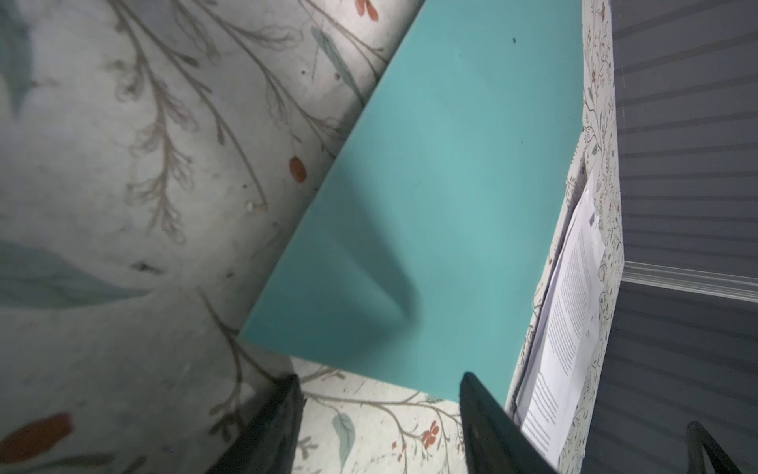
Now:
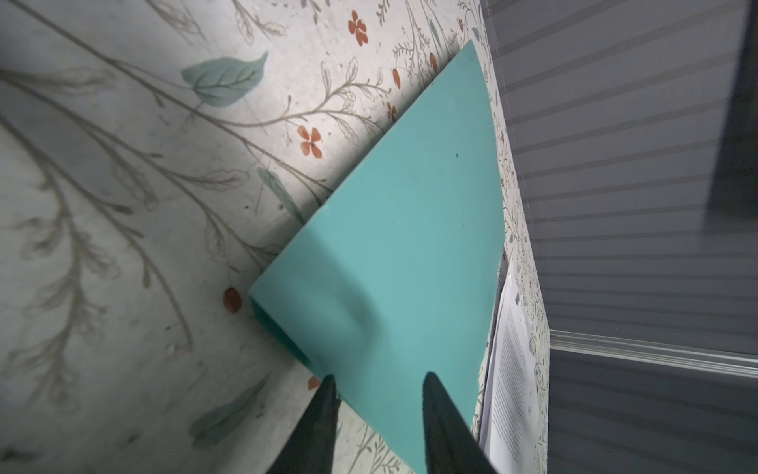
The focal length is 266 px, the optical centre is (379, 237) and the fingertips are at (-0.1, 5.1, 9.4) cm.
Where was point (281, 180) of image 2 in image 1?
[336, 44]
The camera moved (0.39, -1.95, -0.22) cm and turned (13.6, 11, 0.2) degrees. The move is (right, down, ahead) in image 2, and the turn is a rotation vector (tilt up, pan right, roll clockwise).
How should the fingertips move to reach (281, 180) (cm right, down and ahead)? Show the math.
In image 1: (336, 44)
Lens distortion: small, but non-square pixels can throw off triangulation
Depth by eye ≈ 10.5 cm
Right of the camera ≈ -3.9 cm
Down from the camera ≈ -2.1 cm
Offset = (right, down, depth) - fingertips = (-3.9, -2.1, 10.5) - (-0.1, 5.1, 9.4) = (-3.8, -7.2, 1.1) cm
Between the fingers? no
